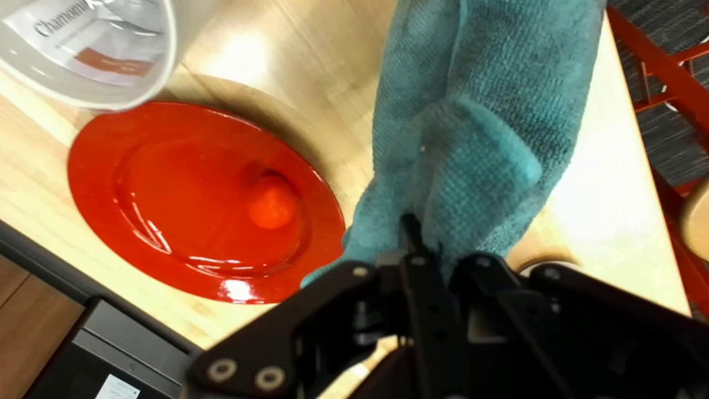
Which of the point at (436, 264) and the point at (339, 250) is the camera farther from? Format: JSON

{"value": "point at (339, 250)"}

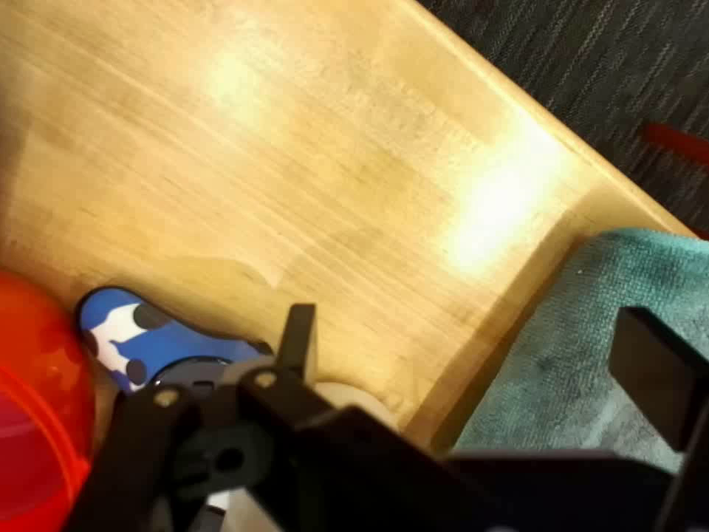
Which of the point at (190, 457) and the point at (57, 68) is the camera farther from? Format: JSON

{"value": "point at (57, 68)"}

